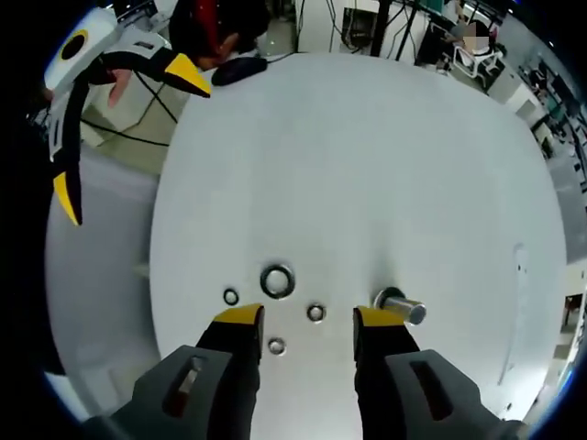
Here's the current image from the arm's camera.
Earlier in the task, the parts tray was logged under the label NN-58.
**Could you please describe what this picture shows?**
A wide-angle view shows a white table with several small metal rings or nuts and a bolt-like metal part, with yellow-tipped black grippers at the bottom and the upper left.

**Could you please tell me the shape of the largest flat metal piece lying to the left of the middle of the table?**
It is shaped like a round ring with a hole in the middle.

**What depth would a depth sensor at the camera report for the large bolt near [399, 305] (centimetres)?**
13.4

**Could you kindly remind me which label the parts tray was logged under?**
The parts tray was logged under the label NN-58.

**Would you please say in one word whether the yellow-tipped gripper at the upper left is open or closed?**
Open

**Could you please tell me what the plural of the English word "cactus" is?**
The plural of "cactus" is "cacti" or "cactuses".

